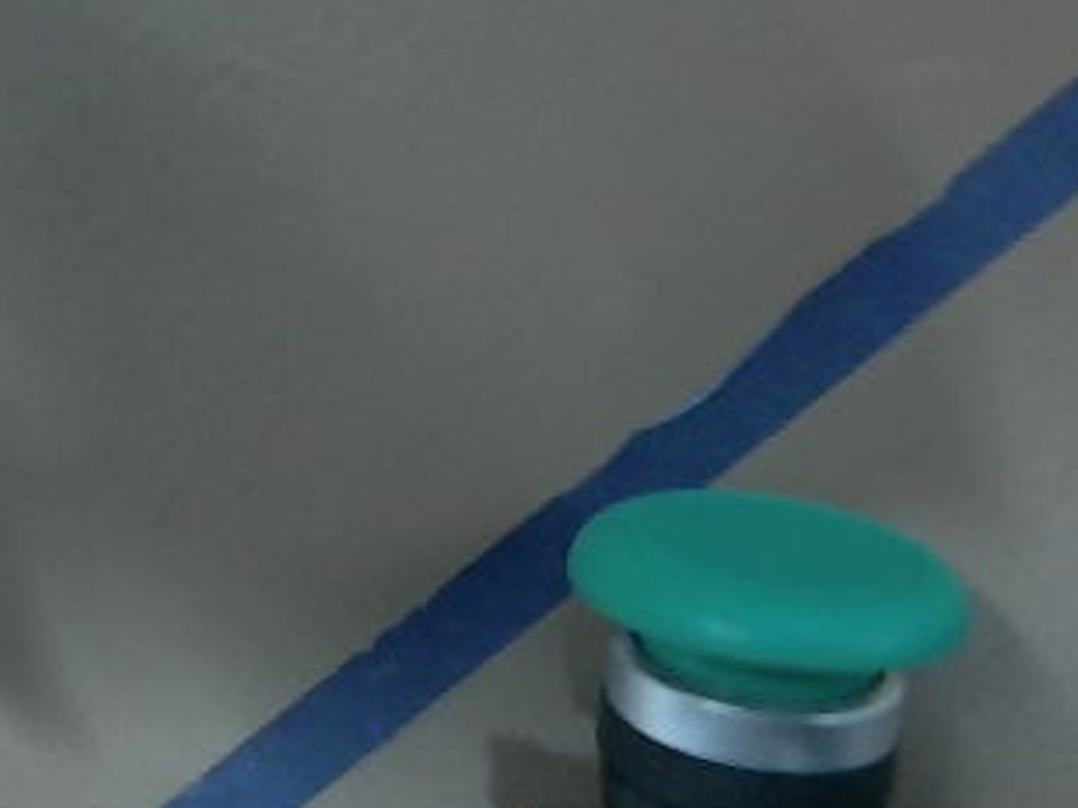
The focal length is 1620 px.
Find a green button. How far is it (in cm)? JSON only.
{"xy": [764, 599], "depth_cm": 15.4}
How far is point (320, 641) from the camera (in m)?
0.191
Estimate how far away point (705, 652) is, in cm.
15.4
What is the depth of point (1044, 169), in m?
0.181
